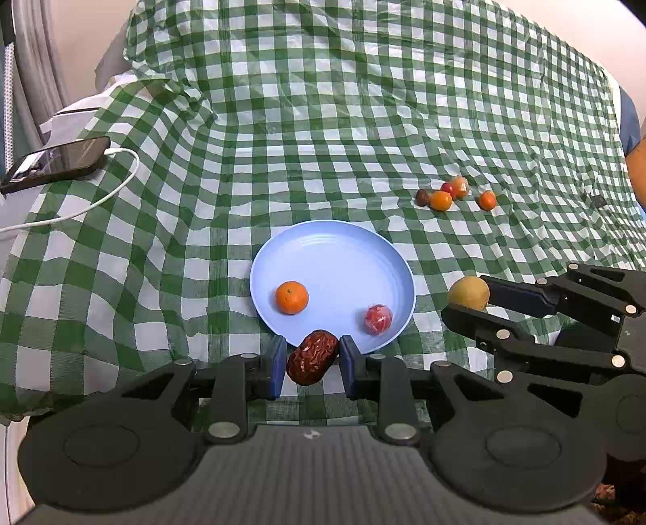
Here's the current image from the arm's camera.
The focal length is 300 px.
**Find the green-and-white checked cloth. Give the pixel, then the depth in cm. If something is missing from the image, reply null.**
x=323, y=121, 60.4cm

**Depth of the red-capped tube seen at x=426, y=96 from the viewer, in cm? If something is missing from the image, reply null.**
null

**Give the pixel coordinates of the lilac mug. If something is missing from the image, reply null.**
null

